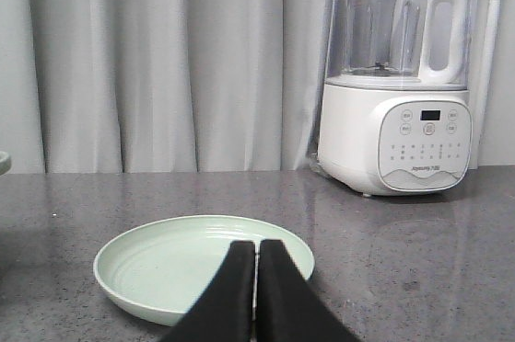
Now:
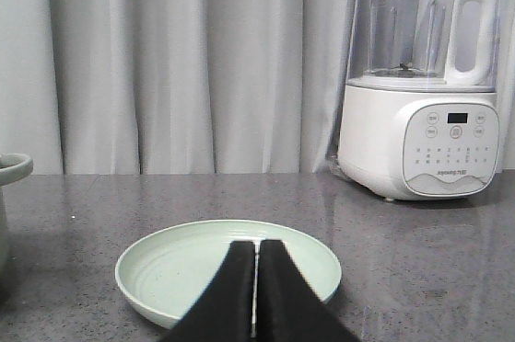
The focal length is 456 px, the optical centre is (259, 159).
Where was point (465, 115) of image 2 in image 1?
[438, 112]
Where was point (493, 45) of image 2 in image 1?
[464, 45]
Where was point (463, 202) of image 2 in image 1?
[437, 197]
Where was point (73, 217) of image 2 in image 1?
[54, 215]
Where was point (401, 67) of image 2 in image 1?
[377, 66]
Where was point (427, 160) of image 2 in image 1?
[402, 156]
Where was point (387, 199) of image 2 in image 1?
[364, 195]
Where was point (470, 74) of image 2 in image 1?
[443, 73]
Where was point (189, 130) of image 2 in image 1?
[171, 128]
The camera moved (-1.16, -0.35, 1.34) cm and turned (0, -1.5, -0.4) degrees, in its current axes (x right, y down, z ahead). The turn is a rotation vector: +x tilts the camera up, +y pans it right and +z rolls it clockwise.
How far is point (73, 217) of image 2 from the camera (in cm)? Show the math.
Same point in image 1: (54, 215)
Lens distortion: small
With the camera's turn undone = (54, 215) rotated by (0, 1.5, 0.4) degrees = (68, 213)
Shift in x = 68 − 73 = -5 px, too small to triangulate
Estimated depth ≈ 59.2 cm
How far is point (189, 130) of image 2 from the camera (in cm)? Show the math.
Same point in image 1: (171, 128)
Lens distortion: small
With the camera's turn undone = (171, 128) rotated by (0, 1.5, 0.4) degrees = (184, 128)
Shift in x = 184 − 189 = -5 px, too small to triangulate
Estimated depth ≈ 79.7 cm
